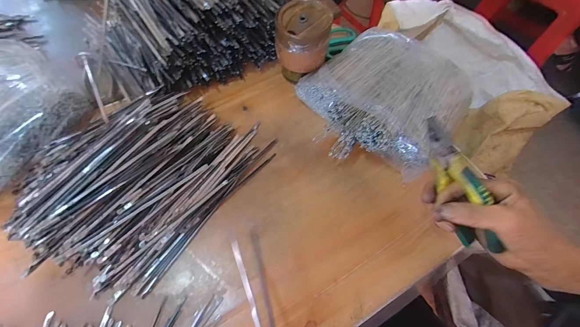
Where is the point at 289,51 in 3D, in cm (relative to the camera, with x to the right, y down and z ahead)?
(-0.1, -17.0, 40.3)

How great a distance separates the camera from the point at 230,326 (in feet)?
1.03

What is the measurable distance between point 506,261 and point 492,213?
0.207 ft

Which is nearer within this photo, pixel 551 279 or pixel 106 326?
pixel 551 279

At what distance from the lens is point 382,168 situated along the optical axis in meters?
0.41

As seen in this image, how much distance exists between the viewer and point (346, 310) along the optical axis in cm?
32.5

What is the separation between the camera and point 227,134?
41.0 cm

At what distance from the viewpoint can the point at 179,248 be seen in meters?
0.34

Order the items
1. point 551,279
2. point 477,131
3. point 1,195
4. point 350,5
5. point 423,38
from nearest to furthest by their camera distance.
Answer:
1. point 551,279
2. point 1,195
3. point 477,131
4. point 423,38
5. point 350,5

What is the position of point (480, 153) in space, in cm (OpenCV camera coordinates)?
(31.2, -1.7, 43.4)

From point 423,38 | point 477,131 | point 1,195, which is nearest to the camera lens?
point 1,195

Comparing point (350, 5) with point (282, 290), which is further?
point (350, 5)

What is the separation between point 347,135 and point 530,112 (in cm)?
27.6

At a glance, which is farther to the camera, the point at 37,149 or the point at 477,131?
the point at 477,131

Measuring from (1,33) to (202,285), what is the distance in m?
0.59

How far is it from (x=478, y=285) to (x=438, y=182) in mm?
741

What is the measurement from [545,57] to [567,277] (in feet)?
5.22

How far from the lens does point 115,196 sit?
0.33 metres

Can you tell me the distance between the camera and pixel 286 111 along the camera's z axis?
17.89 inches

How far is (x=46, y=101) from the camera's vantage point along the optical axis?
368mm

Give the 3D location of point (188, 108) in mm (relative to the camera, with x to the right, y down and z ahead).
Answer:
(-155, -83, 404)

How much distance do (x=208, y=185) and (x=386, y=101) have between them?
279 millimetres

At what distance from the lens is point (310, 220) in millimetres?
366
